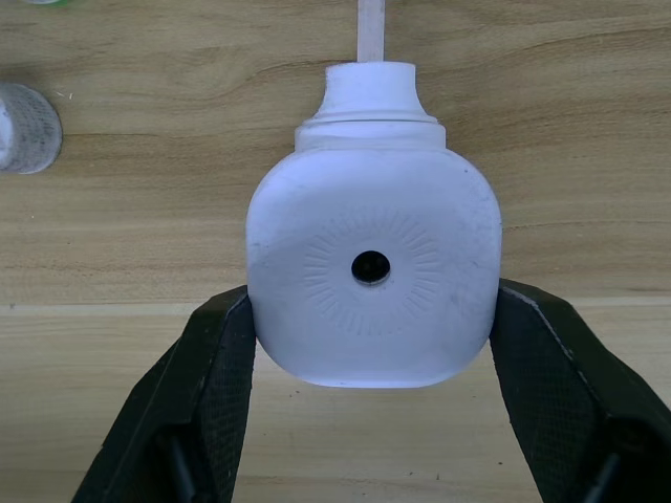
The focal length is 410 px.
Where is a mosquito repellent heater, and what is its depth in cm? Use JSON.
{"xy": [374, 275], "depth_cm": 9.1}
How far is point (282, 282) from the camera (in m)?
0.088
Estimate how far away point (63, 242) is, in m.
0.132
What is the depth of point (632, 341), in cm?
13.0
